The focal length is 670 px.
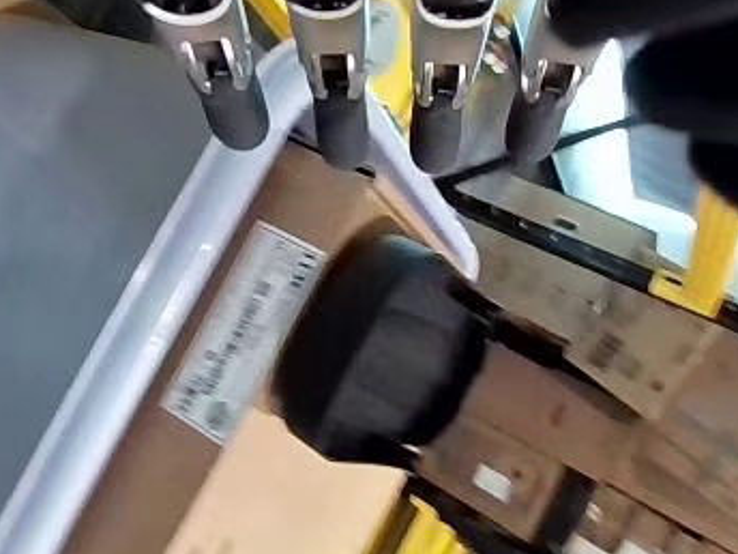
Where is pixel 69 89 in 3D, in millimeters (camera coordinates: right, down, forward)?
(-190, -119, 448)

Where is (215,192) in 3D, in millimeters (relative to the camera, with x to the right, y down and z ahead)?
(-82, -45, 367)

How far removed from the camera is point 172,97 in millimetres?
408

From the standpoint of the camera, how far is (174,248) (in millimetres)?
366

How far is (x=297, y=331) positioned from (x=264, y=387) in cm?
3.3

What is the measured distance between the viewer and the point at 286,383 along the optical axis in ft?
1.148

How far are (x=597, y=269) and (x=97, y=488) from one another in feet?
2.476

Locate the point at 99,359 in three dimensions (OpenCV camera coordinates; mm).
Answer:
(-145, 45, 366)

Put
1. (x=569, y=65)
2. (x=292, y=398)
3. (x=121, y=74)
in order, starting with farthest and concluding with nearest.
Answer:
(x=121, y=74) > (x=292, y=398) > (x=569, y=65)

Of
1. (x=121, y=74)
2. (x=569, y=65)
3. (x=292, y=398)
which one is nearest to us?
(x=569, y=65)

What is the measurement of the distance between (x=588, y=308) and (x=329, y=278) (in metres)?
1.303

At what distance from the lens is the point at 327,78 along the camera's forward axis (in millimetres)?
146

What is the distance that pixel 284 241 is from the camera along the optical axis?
1.158ft

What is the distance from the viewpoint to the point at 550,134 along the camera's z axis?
0.486 feet

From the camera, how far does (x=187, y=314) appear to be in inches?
14.06

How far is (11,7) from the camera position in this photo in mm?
493

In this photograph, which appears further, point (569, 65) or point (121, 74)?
point (121, 74)

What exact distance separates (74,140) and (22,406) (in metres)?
0.165

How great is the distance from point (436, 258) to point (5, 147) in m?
0.295

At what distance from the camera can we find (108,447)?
1.157 ft

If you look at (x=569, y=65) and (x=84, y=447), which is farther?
(x=84, y=447)

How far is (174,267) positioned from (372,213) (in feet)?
0.357
